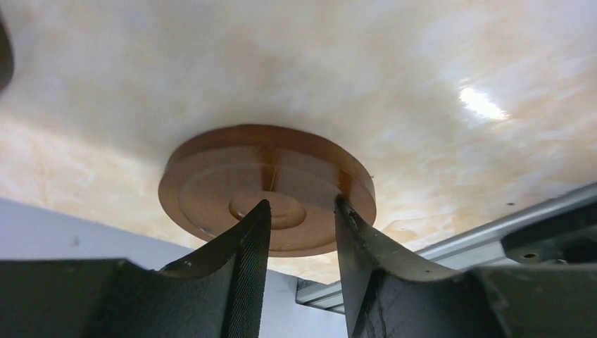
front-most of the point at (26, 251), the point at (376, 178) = point at (376, 178)
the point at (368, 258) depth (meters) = 0.08
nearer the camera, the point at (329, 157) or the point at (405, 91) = point at (405, 91)
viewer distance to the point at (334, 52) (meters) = 0.09
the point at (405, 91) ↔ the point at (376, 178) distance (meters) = 0.05
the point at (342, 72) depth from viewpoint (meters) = 0.09
